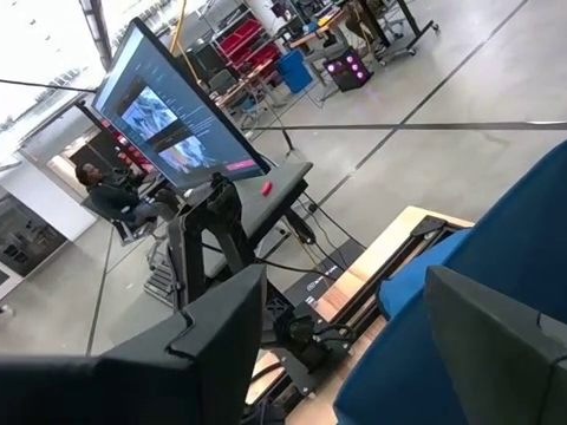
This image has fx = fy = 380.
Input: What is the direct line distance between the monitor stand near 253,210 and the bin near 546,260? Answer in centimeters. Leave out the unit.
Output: 88.3
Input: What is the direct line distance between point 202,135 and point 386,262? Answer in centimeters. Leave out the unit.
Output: 54.3
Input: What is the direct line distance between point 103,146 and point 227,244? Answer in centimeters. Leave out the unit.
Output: 493.0
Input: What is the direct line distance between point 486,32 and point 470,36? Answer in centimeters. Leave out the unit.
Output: 18.4
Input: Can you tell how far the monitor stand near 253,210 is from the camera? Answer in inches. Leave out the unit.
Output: 47.4
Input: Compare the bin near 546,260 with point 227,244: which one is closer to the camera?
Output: bin near 546,260
